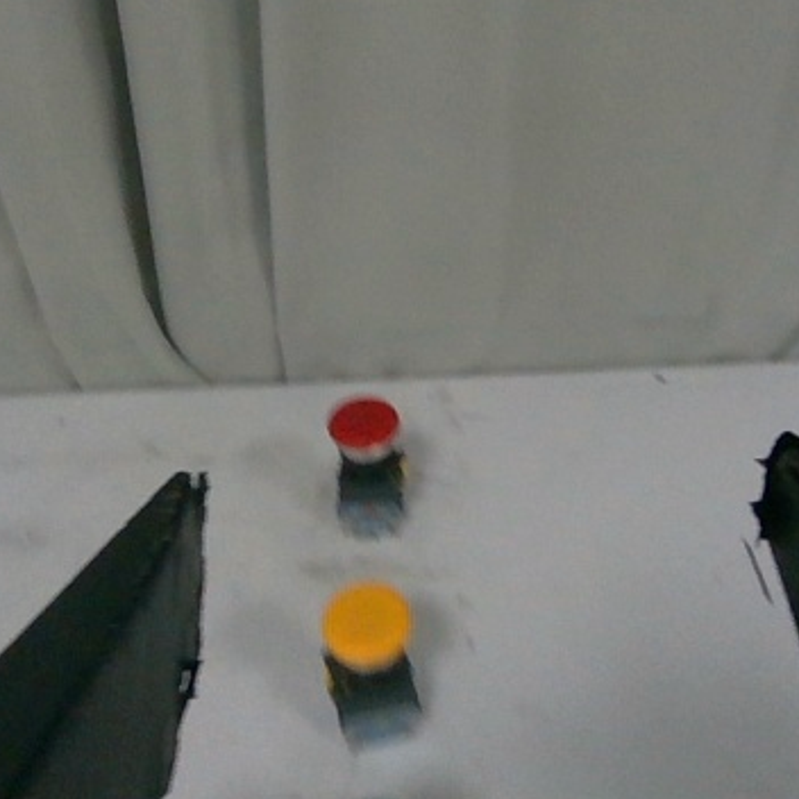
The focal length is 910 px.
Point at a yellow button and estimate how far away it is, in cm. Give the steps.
Location: (368, 616)
Endpoints: (323, 626), (411, 626)
Apparent span = 411 − 323 = 88 px
True span ≈ 3.6 cm
Distance from the camera = focal length × true span ÷ apparent span = 910 × 3.6 ÷ 88 = 37.2 cm
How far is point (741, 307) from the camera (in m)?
0.552
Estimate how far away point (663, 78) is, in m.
0.448
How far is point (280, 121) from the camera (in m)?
0.448
